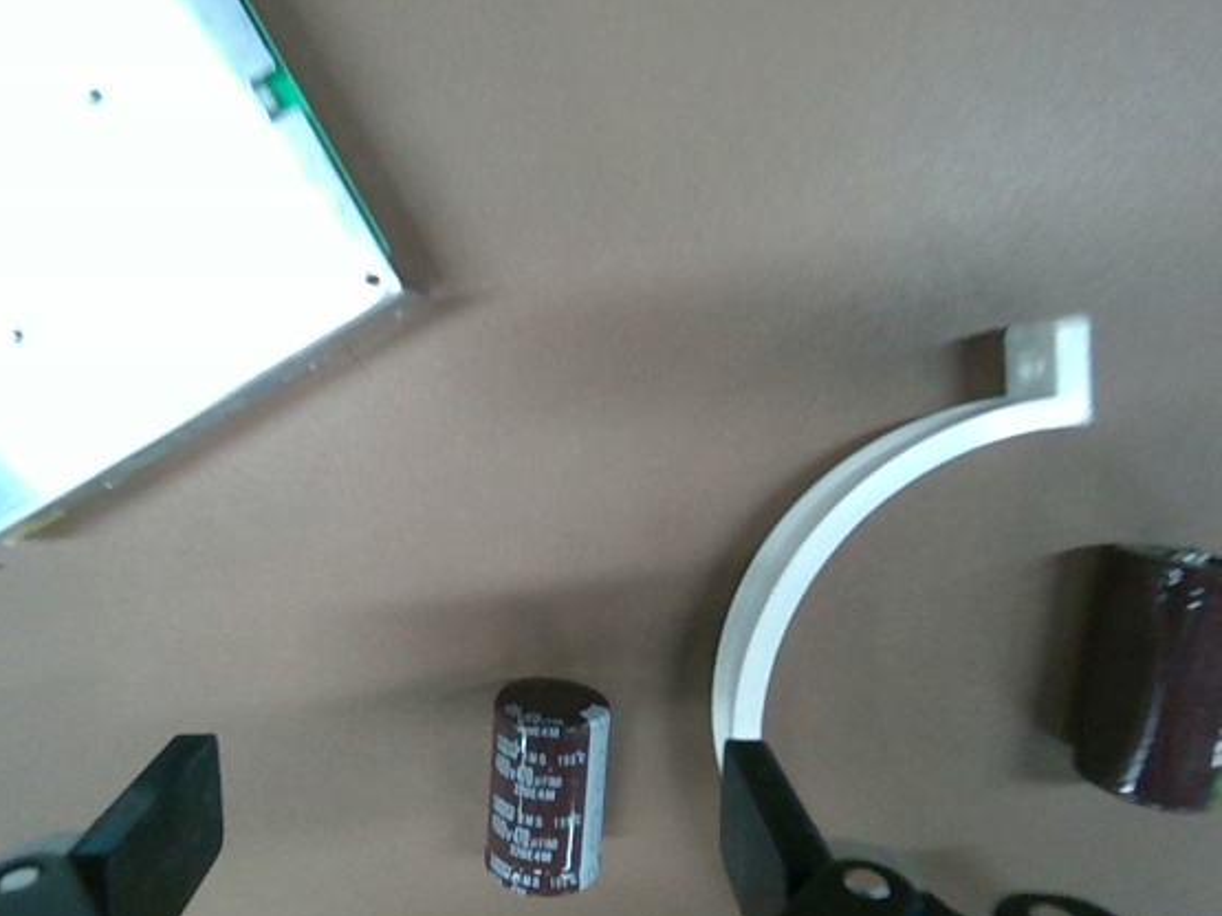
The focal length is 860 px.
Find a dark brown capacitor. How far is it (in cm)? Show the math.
Pixel: (1150, 663)
Endpoints: (1148, 547), (1148, 804)
Apparent size = 804 - 547 = 257 px
Physical size ~ 6.4 cm
Depth = focal length * physical size / apparent size = 860 * 6.4 / 257 = 21.4 cm
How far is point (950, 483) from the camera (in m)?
0.225
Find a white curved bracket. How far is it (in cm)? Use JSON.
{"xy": [1049, 353], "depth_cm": 19.9}
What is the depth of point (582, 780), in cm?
21.0
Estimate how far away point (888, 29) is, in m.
0.210
